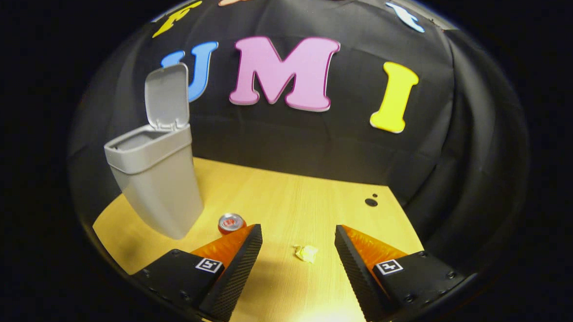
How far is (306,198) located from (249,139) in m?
0.33

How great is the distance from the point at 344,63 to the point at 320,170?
469mm

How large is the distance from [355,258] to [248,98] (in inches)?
21.25

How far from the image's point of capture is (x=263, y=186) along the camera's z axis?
577 mm

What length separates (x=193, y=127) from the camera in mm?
578

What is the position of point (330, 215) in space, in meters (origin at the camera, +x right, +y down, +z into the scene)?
(0.139, 0.200, 0.458)

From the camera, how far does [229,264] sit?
0.07 meters

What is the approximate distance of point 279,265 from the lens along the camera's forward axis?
28.1 cm

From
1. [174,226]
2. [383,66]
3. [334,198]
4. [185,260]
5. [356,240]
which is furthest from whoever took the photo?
[334,198]

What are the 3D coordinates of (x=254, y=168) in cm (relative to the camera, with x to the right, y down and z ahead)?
(-14.3, 3.7, 67.5)

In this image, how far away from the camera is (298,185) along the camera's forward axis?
603mm

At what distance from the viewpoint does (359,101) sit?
0.43 meters

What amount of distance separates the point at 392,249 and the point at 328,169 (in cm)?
55.0

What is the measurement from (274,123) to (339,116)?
225 millimetres

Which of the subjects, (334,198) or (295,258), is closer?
(295,258)

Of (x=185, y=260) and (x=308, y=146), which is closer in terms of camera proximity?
(x=185, y=260)

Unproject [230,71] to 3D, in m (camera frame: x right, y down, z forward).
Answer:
(-0.197, -0.348, 0.424)

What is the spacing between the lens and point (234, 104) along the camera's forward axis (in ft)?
1.64

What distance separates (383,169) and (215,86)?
2.503 feet

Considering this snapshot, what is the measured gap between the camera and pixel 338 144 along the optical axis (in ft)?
1.77

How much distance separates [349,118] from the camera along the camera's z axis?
0.48 m

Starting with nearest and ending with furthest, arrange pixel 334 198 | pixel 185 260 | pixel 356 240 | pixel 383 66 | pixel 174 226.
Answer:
pixel 185 260 → pixel 356 240 → pixel 174 226 → pixel 383 66 → pixel 334 198
